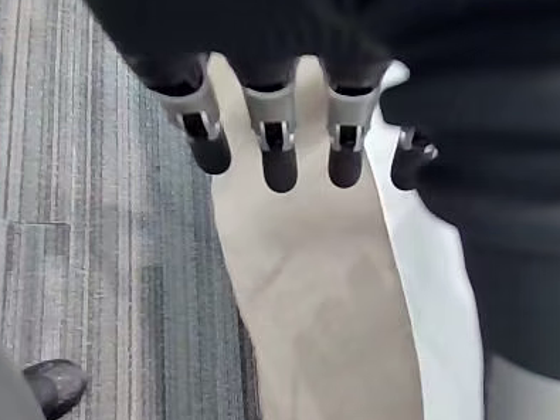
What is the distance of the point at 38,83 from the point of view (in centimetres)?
58.8

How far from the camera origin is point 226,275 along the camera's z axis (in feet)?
1.854

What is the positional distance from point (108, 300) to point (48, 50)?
0.341 metres

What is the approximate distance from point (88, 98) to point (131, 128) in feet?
0.208

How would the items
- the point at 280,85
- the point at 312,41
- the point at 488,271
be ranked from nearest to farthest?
the point at 488,271 → the point at 312,41 → the point at 280,85

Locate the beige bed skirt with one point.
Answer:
(308, 363)

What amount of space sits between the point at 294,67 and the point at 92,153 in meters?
0.511

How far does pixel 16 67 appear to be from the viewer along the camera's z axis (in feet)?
1.922

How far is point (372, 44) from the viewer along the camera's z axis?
6.4 centimetres

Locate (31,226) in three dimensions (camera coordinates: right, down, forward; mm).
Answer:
(-283, 21, 520)

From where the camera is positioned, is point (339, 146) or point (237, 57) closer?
point (237, 57)

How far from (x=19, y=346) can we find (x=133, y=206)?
0.199 m

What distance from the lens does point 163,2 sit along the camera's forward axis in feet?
0.244

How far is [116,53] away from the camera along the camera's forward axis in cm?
63.5

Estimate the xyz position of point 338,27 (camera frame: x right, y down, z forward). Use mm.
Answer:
(10, -29, 71)

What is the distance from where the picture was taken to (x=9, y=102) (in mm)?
567

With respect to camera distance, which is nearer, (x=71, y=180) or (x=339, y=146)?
(x=339, y=146)

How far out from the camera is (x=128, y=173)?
0.577 metres
